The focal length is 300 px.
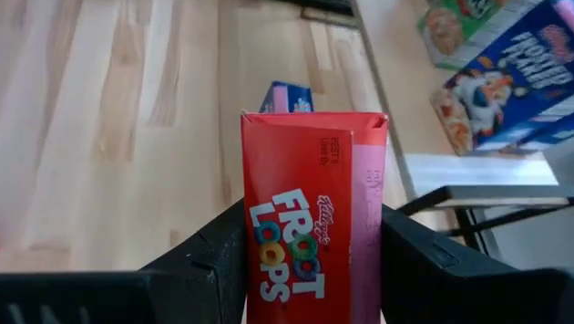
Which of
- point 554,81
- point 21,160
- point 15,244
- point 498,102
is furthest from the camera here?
point 21,160

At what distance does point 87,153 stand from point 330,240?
0.34 m

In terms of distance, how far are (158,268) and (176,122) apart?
1.122 feet

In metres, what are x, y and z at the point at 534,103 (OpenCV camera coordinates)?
(0.188, -0.044, 0.223)

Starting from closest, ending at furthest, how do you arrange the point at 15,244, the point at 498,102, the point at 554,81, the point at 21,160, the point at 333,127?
1. the point at 333,127
2. the point at 554,81
3. the point at 498,102
4. the point at 15,244
5. the point at 21,160

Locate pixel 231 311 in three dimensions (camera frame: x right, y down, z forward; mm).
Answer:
(-14, 37, 72)

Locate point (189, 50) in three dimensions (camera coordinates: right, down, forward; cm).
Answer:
(-14.1, -16.2, 42.6)

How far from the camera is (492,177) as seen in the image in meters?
0.29

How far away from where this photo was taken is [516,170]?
0.999ft

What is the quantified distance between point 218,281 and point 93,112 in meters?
0.36

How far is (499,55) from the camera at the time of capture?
24.3cm

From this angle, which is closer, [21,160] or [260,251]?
[260,251]

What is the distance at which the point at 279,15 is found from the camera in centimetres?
52.1

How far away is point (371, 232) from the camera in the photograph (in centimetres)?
8.1

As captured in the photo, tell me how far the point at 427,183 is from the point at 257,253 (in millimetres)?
222

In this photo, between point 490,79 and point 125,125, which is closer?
point 490,79

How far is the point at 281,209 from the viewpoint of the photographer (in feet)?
0.26

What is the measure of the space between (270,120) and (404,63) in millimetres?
298

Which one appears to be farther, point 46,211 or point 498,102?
point 46,211

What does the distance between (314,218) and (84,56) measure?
1.387 ft

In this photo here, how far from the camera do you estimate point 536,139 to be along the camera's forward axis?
28.1 cm

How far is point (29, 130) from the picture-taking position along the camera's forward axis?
0.31 meters

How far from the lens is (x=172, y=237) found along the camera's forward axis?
1.029ft
